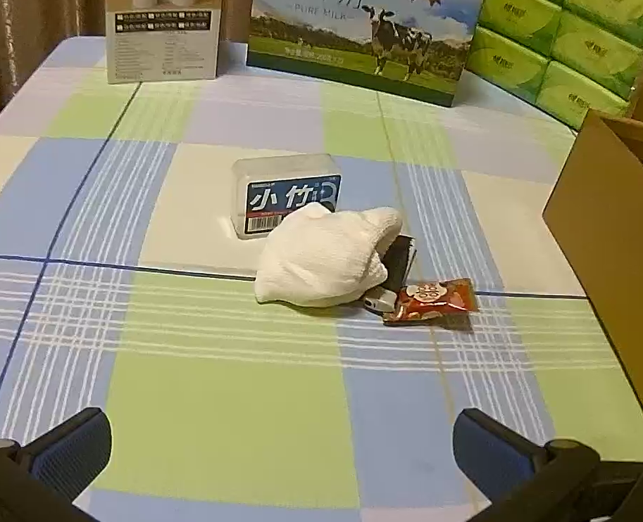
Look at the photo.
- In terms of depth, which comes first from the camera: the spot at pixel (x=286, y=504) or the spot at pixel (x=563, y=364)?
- Closer: the spot at pixel (x=286, y=504)
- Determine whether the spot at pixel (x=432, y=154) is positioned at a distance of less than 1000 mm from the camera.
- yep
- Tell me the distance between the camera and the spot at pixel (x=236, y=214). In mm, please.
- Maybe 404 mm.
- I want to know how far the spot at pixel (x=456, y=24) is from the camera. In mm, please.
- It's roughly 578 mm from the lens.
